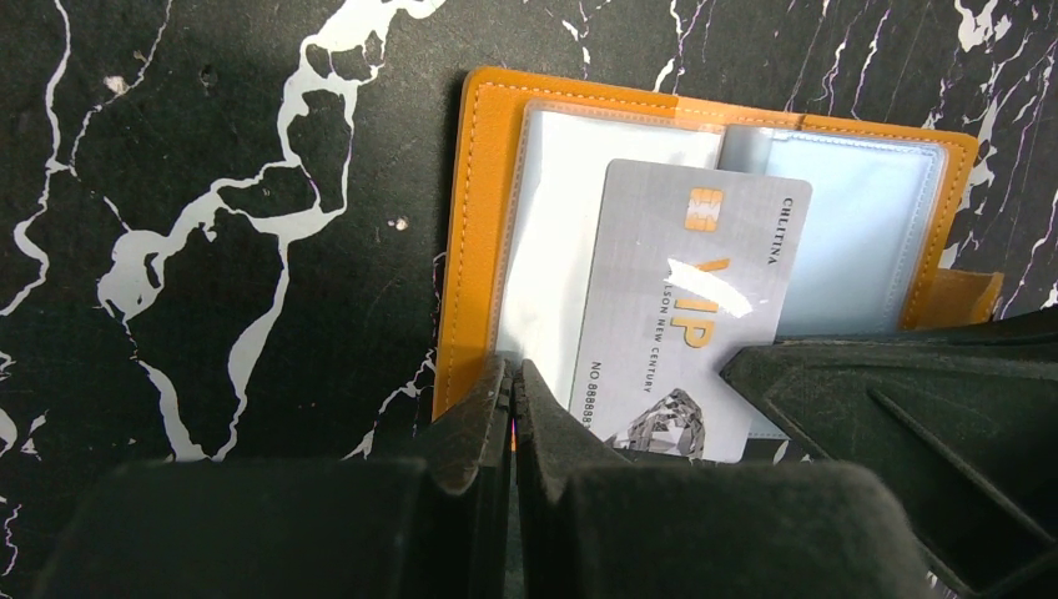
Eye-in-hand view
Write the position of the VIP credit card relative to the camera as x, y, z, in millimetres, using the axes x forward, y left, z up.
(146, -49, 22)
Tell me the coordinates of the orange leather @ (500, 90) in the camera's frame of reference, where the axes are x forward, y left, z up, in millimetres.
(126, 4, 50)
